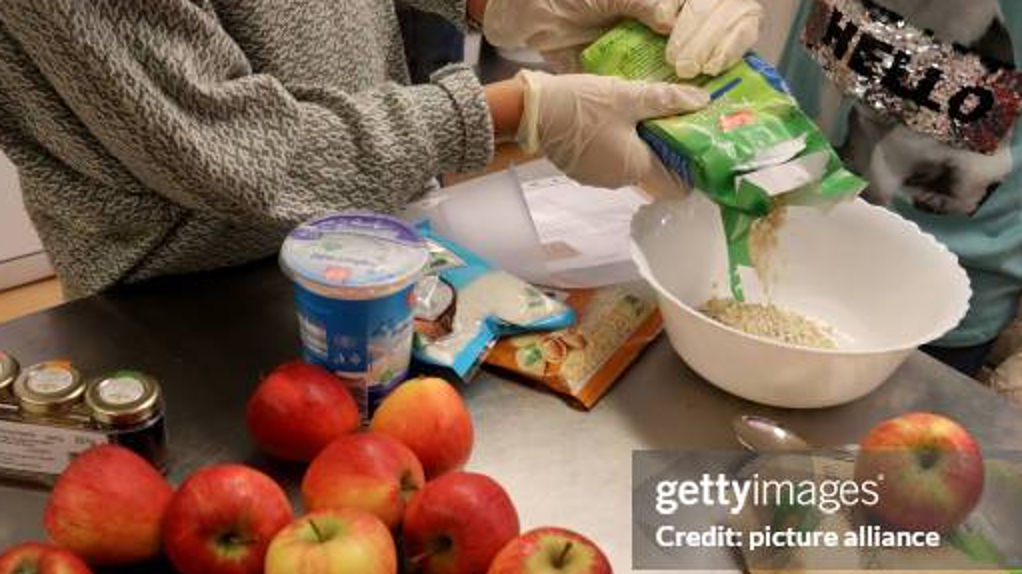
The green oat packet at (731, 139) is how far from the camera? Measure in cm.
Somewhere near 92.4 cm.
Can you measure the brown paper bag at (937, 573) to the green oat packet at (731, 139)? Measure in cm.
Just about 32.4 cm.
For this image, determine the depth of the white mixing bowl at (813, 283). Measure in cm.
I'd estimate 104.5 cm.
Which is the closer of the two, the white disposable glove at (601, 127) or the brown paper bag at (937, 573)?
The brown paper bag is the nearer one.
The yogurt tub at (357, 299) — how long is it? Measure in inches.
4.8 in, roughly.
